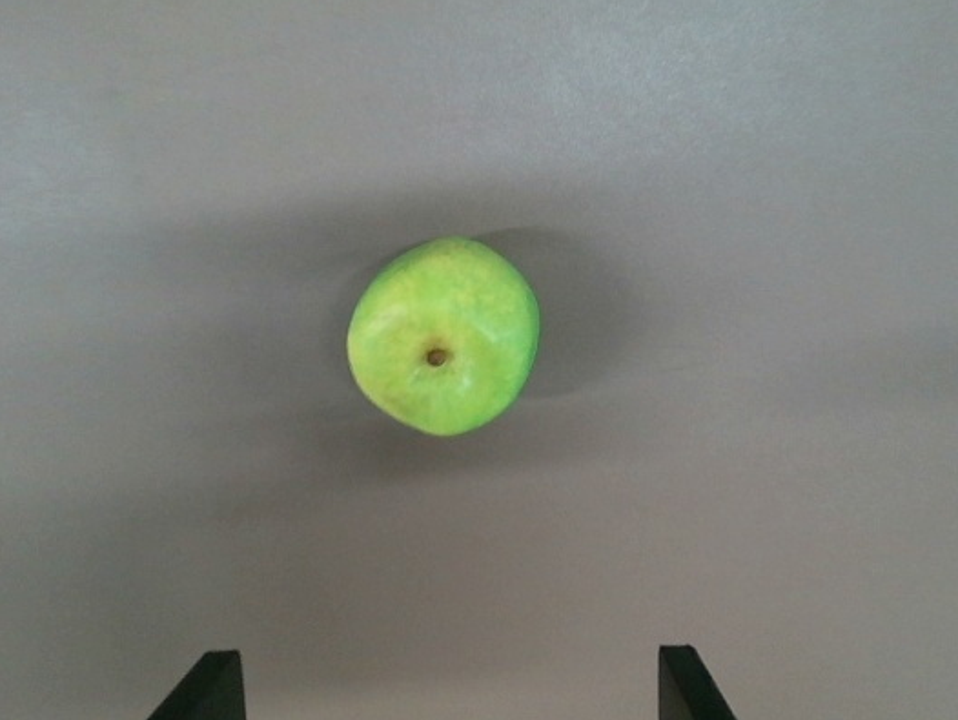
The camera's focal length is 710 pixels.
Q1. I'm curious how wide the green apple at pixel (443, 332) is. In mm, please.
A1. 74mm

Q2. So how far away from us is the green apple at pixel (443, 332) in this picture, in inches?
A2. 10.9in

